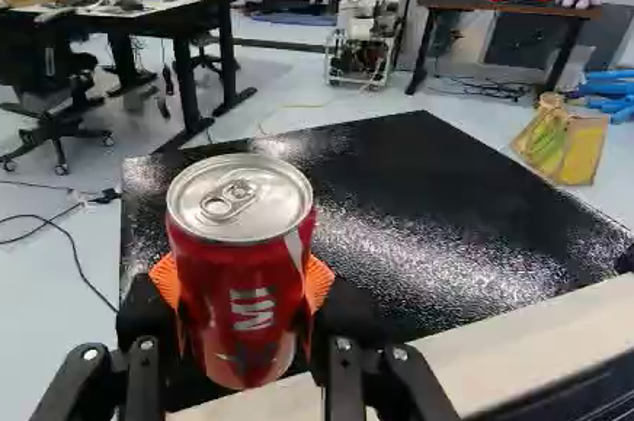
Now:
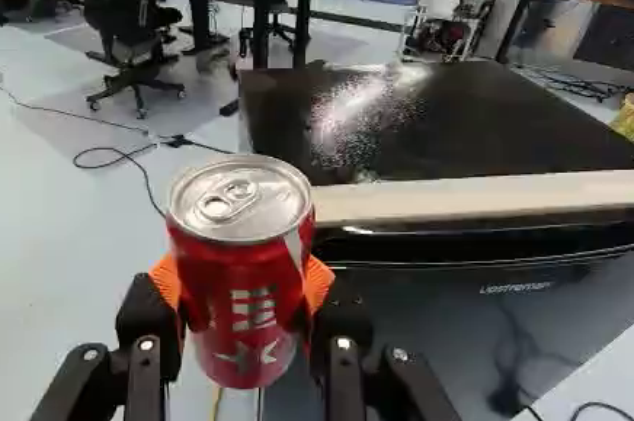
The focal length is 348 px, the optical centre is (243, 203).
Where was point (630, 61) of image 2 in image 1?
[535, 60]
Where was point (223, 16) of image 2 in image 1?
[148, 52]
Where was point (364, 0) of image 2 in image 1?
[285, 24]
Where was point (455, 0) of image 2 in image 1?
[370, 21]
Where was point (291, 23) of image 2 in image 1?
[217, 54]
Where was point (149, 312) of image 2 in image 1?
on the gripper
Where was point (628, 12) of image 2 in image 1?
[527, 16]
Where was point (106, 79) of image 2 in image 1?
[22, 133]
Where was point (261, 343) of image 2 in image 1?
moved
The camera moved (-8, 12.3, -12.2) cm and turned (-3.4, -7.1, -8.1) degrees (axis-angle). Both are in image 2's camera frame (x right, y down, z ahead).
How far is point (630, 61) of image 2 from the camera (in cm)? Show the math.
In image 1: (535, 60)
Lens distortion: too large to triangulate
Estimated depth ≈ 240.3 cm
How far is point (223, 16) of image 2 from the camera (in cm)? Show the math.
In image 1: (148, 52)
Lens distortion: small
Without the rotation = (148, 52) rotated by (3.4, 7.1, 8.1) degrees = (214, 21)
Shift in x = 214 - 223 = -9 px, too small to triangulate
Estimated depth ≈ 422.1 cm
